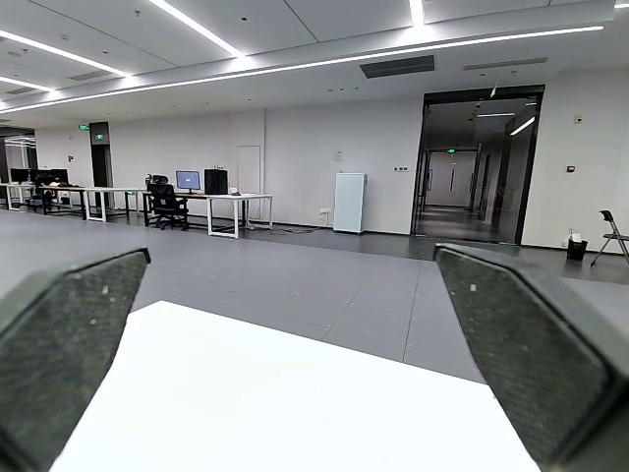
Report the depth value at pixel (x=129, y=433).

33.1 centimeters.

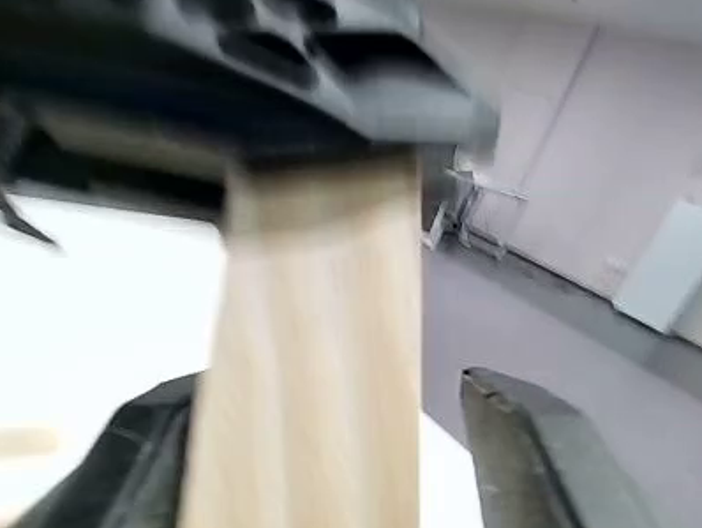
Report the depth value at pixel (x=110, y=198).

10.5 centimeters.

